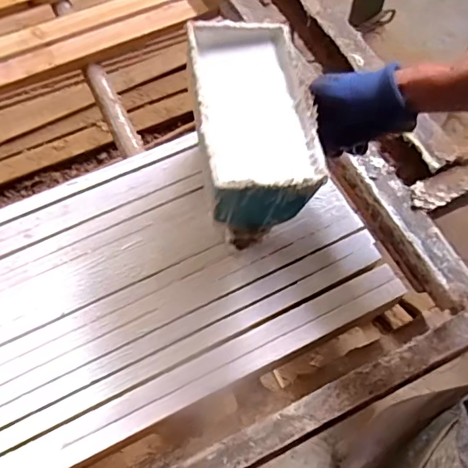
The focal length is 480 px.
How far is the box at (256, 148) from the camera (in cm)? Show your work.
Edges: (200, 20), (243, 248)
Real size ~ 22.3 cm
Apparent size = sqrt((243 - 200)**2 + (248 - 20)**2) = 232 px
Distance = focal length * real size / apparent size = 480 * 22.3 / 232 = 46.1 cm
